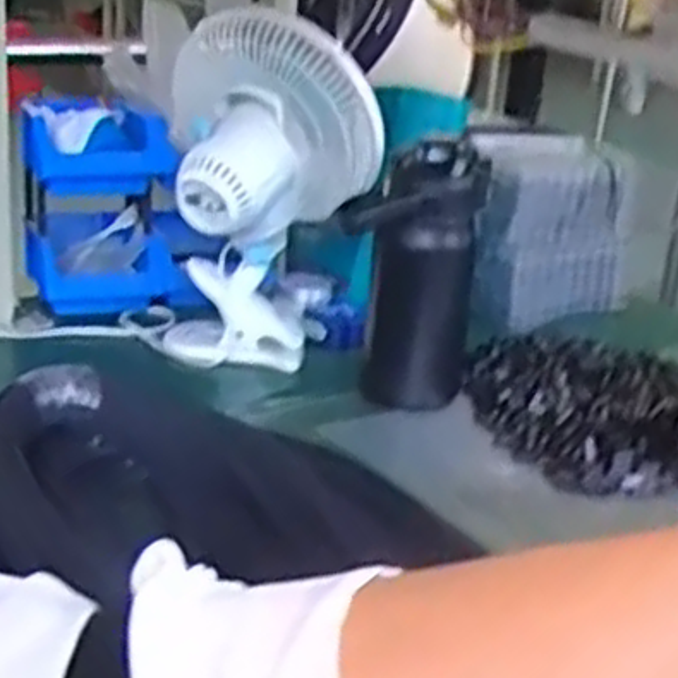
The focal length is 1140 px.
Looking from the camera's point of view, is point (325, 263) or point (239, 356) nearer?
point (239, 356)

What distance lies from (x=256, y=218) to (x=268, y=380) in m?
0.174

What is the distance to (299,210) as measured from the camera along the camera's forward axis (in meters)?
1.093

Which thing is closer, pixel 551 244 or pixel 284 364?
pixel 284 364

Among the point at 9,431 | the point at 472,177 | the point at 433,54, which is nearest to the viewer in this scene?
the point at 9,431

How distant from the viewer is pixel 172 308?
1.225m

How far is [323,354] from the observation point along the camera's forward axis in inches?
45.95

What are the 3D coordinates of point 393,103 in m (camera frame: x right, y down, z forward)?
(0.060, -0.256, 1.242)

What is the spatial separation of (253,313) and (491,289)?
0.951ft

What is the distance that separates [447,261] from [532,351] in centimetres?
16.6

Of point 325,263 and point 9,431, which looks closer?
point 9,431

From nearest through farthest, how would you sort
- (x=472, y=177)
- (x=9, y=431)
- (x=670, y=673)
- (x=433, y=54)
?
1. (x=670, y=673)
2. (x=9, y=431)
3. (x=472, y=177)
4. (x=433, y=54)

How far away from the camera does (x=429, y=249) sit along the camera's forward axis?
3.324 feet

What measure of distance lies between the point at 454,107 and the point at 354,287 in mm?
218

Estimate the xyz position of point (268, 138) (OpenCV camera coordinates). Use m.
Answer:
(-0.063, -0.181, 1.027)

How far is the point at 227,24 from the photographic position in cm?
105.1

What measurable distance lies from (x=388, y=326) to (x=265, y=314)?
0.154 metres

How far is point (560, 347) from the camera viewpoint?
1.149m

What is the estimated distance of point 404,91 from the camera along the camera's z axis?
4.085ft

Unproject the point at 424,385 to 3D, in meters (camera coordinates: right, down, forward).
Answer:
(0.079, 0.043, 1.057)

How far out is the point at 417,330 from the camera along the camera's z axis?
1043 millimetres

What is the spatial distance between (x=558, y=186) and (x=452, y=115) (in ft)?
0.483

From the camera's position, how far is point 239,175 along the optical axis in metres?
1.016
